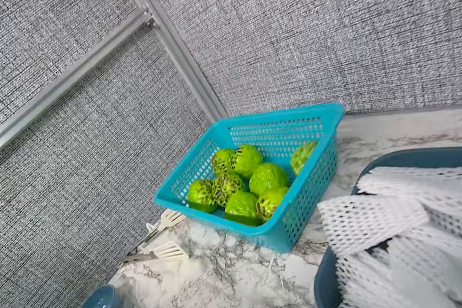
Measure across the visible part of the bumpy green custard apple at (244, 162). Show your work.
True size ~ 6.3 cm
Edge pixels: (237, 172), (255, 148)
Size in pixels = sqrt((255 - 237)**2 + (172 - 148)**2) = 30 px
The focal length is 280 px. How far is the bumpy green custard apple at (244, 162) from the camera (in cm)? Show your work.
Distance = focal length * true size / size in pixels = 280 * 6.3 / 30 = 58.8 cm
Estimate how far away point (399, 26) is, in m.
0.44
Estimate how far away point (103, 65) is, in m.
0.75
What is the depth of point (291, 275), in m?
0.43
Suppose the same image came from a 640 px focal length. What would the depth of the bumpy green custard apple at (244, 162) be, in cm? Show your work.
Distance = focal length * true size / size in pixels = 640 * 6.3 / 30 = 134.4 cm
